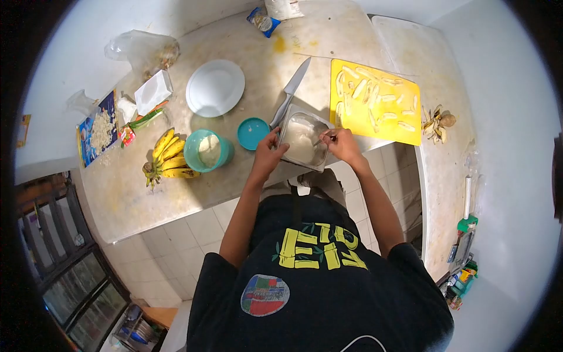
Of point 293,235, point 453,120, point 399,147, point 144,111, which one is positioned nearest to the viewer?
point 293,235

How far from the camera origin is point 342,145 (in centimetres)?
45.9

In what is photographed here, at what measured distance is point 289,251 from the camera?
0.323 meters

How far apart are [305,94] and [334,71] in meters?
0.154

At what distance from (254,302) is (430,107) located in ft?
3.339

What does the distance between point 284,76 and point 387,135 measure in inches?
17.81

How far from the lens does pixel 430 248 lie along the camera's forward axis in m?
0.771

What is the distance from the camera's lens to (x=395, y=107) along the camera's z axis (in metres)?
0.606

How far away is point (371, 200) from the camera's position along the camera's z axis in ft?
1.355

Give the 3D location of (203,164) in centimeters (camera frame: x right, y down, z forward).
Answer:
(-26.7, -4.3, 50.5)

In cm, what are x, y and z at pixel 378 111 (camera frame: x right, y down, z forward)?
(33.8, -25.8, 60.8)

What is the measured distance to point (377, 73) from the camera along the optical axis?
1.899 ft

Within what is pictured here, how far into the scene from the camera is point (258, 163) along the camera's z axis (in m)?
0.428

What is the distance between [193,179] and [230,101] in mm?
306

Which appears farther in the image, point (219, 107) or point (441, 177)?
point (441, 177)

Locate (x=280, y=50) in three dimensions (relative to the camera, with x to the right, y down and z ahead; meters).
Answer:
(-0.041, -0.487, 0.557)

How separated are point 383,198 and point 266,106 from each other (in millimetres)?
471

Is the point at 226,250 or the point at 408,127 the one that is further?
the point at 408,127

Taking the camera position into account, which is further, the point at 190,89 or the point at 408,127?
the point at 408,127

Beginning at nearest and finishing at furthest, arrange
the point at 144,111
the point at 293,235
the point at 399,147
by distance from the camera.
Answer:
the point at 293,235 < the point at 144,111 < the point at 399,147

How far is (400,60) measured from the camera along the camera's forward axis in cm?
59.1

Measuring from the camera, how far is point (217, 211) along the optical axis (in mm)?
1324

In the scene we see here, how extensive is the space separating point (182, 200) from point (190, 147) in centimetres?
26.5
